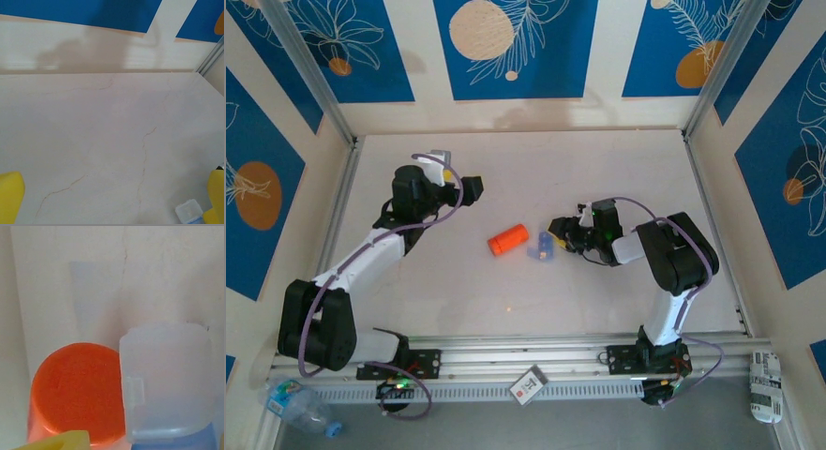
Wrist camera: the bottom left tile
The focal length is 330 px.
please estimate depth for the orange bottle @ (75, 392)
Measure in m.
0.153 m.
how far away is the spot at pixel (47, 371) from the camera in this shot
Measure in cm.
15.8 cm.
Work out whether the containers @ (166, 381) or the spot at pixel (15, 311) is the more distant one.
The spot at pixel (15, 311).
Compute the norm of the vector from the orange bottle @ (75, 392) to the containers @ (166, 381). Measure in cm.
6.9 cm.
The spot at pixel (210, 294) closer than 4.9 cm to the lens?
No.
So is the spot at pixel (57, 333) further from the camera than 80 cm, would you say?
No.
